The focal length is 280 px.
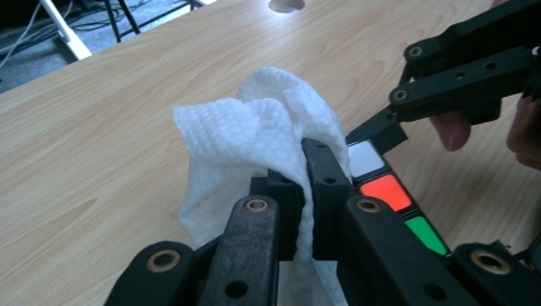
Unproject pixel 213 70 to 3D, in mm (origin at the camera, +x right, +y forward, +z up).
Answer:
(-62, 299, 89)

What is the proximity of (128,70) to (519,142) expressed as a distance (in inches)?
13.47

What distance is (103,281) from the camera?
0.175 meters

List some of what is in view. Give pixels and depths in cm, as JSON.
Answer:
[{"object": "white wipe", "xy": [255, 133], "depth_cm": 9.2}]

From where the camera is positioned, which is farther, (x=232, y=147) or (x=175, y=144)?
(x=175, y=144)

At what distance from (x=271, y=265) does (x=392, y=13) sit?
0.396 metres

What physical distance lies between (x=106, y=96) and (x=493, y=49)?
12.25 inches

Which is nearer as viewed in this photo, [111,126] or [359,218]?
[359,218]

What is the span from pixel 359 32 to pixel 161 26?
0.252 m

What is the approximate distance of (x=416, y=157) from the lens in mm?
221

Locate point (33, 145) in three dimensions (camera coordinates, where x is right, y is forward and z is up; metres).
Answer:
(-0.212, 0.246, 0.007)

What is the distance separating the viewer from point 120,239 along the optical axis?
19.1cm

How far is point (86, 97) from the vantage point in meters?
0.283

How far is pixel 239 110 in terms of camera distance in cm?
9.7

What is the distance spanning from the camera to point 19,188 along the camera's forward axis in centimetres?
22.0

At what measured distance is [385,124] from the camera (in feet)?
0.413

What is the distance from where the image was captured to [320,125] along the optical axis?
0.093 m

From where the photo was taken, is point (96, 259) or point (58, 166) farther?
point (58, 166)
